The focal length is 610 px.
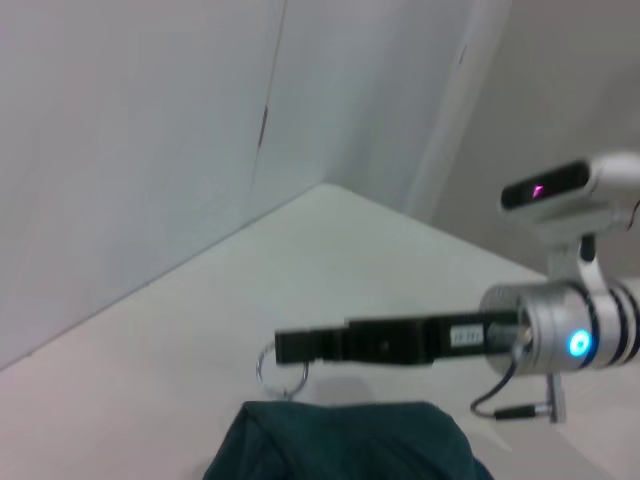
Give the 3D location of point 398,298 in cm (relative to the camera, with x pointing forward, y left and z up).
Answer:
(65.7, -9.2, -6.0)

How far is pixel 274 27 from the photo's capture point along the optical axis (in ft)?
1.825

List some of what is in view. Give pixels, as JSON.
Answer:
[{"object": "ring", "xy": [281, 369]}]

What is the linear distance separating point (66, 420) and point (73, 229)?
135mm

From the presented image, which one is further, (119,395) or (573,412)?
(573,412)

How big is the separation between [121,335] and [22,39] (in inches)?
10.09

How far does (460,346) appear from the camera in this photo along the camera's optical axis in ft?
1.252

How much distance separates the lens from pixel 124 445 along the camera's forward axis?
16.73 inches

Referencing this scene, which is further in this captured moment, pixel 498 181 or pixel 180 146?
pixel 498 181

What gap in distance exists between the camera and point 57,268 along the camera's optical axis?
1.481ft

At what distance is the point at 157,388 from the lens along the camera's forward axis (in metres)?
0.473

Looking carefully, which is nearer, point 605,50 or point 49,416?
point 49,416

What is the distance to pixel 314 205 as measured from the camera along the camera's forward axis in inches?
31.06

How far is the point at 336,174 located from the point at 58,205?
19.46 inches

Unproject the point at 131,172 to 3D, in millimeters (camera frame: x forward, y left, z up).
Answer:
(473, 141, 54)

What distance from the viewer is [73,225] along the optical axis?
44.5 cm

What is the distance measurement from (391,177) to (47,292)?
74.8cm

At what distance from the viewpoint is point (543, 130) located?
4.383 feet
